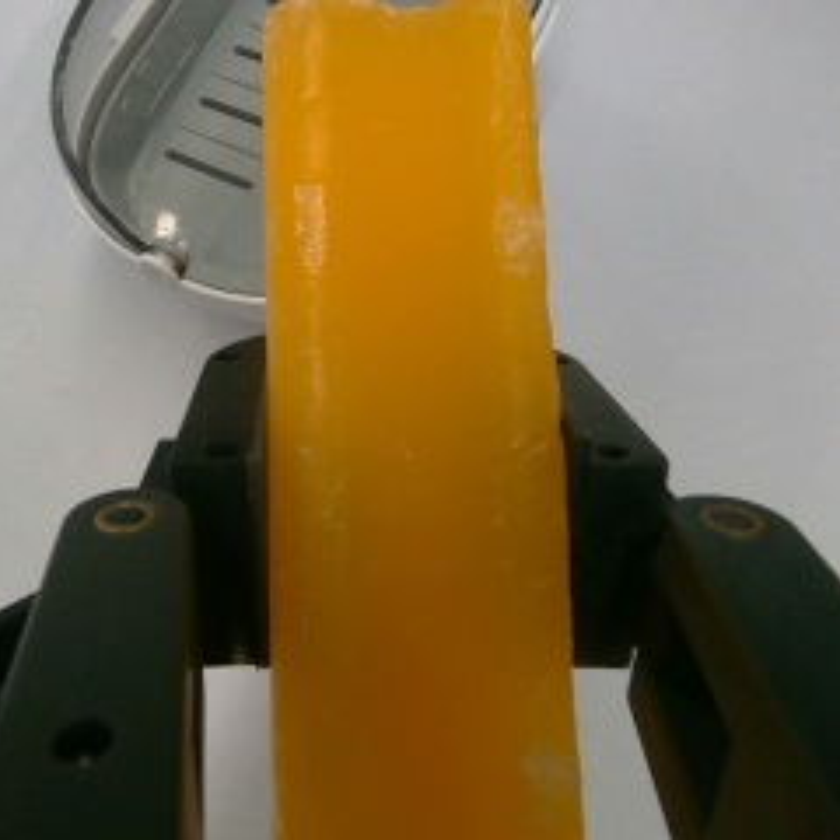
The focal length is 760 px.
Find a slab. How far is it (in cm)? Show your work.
Location: (418, 435)
Opposite edges: (267, 425), (560, 415)
Apparent size = √((560 - 267)² + (425 - 415)²) = 293 px
Physical size ≈ 3.3 cm
Depth = focal length × physical size / apparent size = 760 × 3.3 / 293 = 8.6 cm
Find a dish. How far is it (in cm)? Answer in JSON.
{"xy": [159, 148], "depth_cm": 18.4}
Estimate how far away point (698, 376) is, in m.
0.213
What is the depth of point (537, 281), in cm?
8.6
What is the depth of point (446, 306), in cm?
8.5
